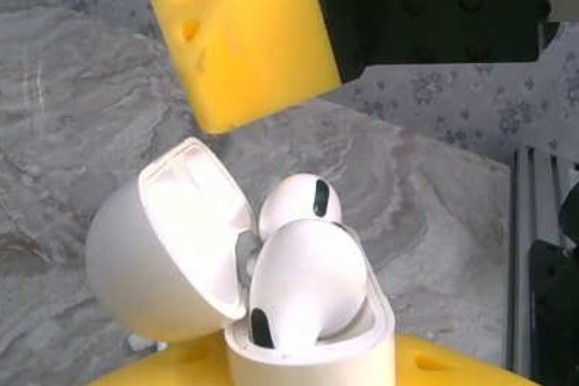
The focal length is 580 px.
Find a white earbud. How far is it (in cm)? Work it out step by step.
Position in the image: (310, 269)
Edge pixels: (307, 219), (307, 347)
Size in pixels = 347 - 219 = 128 px
Actual size ≈ 1.6 cm
Depth = focal length * actual size / size in pixels = 580 * 1.6 / 128 = 7.2 cm
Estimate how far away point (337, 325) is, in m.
0.069
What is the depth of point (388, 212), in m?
0.552
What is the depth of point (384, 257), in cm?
49.2
